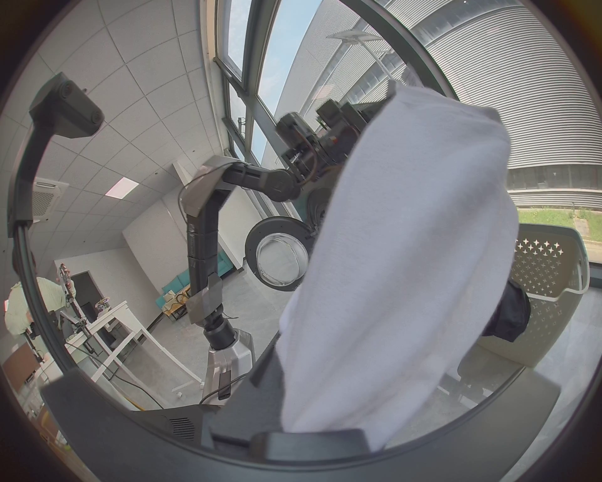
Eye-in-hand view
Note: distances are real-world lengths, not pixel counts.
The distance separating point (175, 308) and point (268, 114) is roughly 4.0 metres.
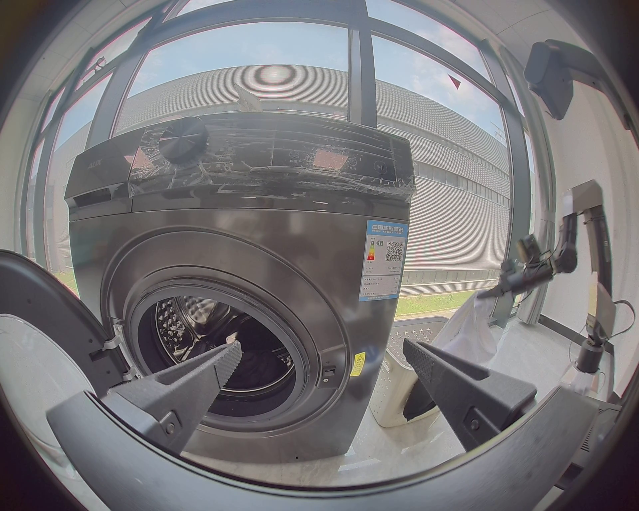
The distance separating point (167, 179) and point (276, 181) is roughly 0.2 metres.
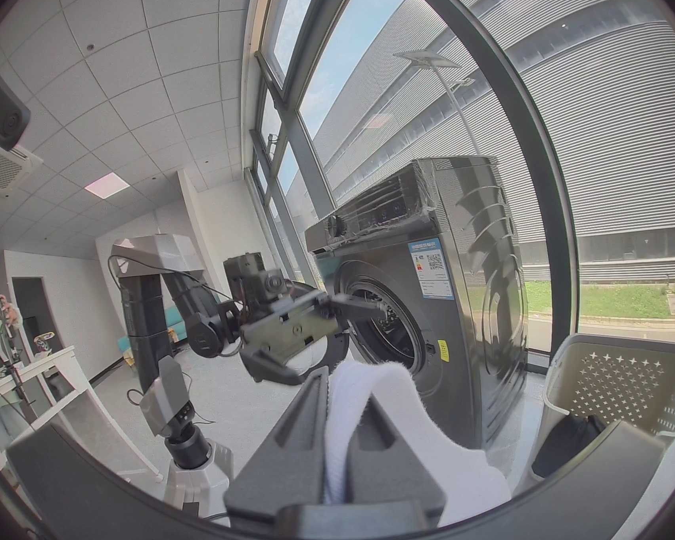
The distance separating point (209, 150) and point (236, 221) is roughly 1.8 metres.
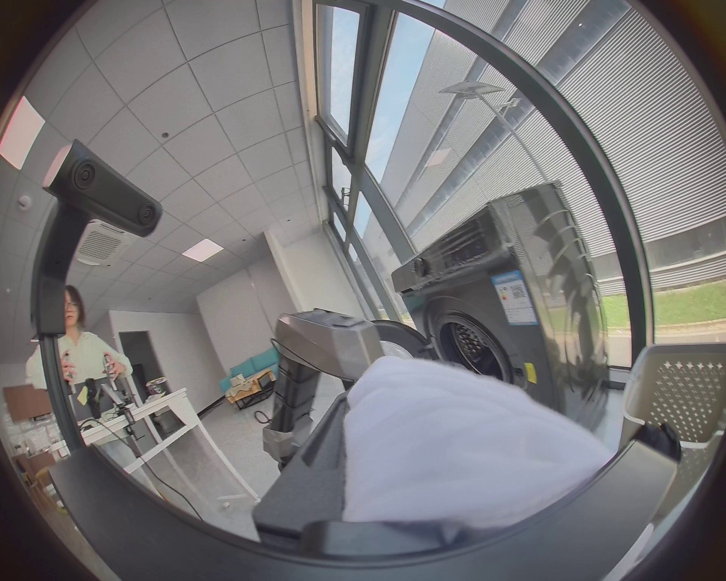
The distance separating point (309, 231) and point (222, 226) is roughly 2.4 metres.
